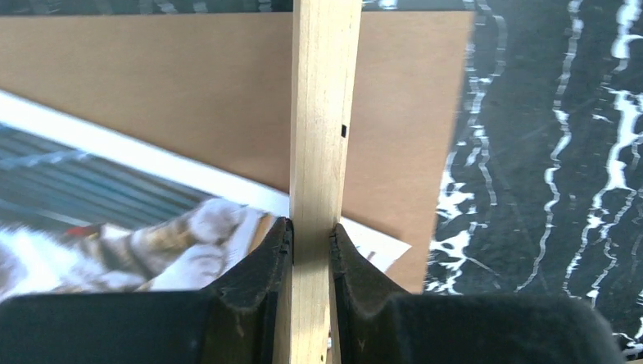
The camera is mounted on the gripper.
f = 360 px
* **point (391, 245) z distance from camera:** 222 mm
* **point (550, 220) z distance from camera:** 223 mm
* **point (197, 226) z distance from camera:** 208 mm
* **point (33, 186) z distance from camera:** 190 mm
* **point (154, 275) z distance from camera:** 225 mm
